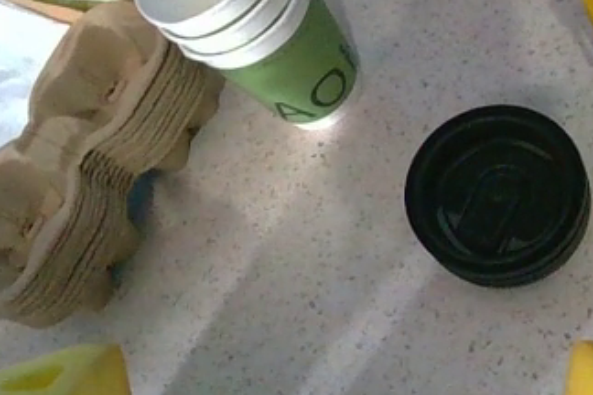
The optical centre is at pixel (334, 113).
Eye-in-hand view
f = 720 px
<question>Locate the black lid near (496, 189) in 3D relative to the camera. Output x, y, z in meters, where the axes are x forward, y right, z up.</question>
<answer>(0.370, 0.084, -0.039)</answer>
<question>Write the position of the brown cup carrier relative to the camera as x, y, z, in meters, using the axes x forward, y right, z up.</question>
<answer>(0.445, -0.121, 0.017)</answer>
